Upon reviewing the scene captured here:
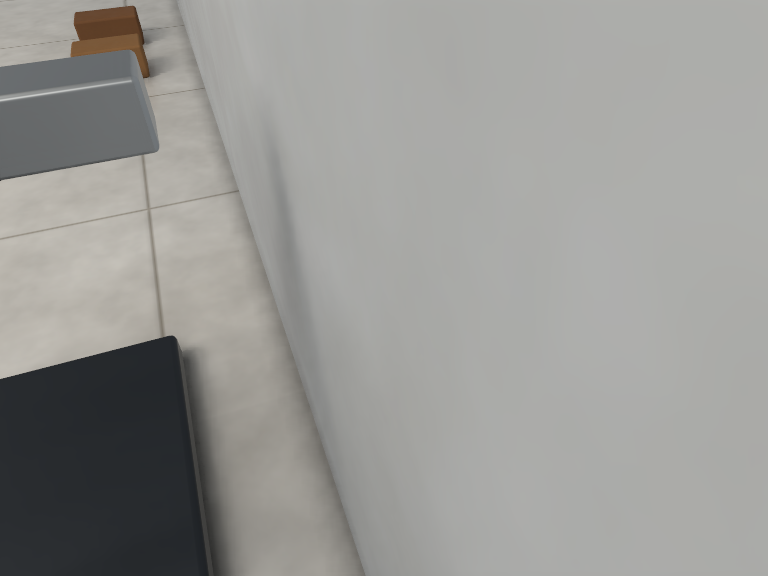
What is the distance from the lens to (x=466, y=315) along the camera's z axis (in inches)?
6.65

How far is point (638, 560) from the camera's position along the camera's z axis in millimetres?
114

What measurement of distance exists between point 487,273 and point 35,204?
1395 mm

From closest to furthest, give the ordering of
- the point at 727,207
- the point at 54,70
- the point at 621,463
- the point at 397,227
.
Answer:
the point at 727,207
the point at 621,463
the point at 397,227
the point at 54,70

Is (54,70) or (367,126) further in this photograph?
(54,70)

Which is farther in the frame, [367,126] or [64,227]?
[64,227]

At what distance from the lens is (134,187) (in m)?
1.32

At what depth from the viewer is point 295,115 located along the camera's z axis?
360mm

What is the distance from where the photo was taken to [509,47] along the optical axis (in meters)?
0.11

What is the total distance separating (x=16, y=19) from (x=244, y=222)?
174.9cm

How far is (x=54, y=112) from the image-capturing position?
1.277ft

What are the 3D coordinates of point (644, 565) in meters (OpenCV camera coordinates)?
(0.051, 0.055, 0.112)

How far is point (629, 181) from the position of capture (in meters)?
0.09

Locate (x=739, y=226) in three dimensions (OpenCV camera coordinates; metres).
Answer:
(0.045, -0.008, 0.073)

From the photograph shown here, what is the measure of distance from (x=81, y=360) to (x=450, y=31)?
896mm

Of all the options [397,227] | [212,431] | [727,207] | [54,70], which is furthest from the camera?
[212,431]

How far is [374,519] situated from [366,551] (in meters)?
0.15

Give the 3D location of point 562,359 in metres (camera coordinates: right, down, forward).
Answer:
(0.038, 0.015, 0.123)

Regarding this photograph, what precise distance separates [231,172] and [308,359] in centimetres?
80.7

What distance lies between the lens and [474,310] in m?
0.16

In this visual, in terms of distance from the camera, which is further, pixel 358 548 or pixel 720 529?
pixel 358 548

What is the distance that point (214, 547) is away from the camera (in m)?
0.71

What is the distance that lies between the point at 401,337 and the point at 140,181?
1263 mm
